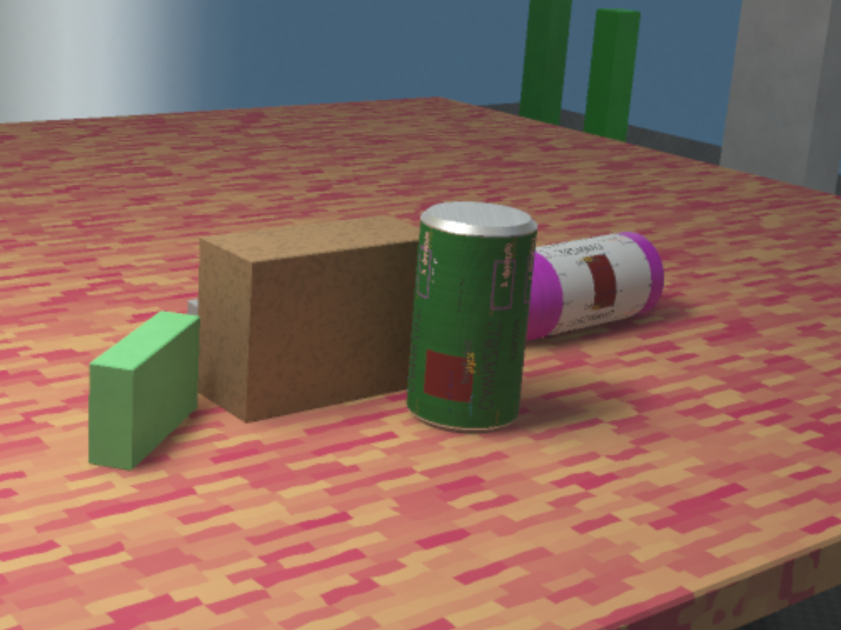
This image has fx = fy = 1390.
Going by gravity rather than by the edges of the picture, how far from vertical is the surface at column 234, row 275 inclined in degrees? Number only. 0
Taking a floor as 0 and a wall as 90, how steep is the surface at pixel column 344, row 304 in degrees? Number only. 90
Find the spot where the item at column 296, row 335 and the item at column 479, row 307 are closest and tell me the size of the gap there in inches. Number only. 0.5
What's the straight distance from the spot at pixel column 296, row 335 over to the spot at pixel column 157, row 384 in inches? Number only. 3.6
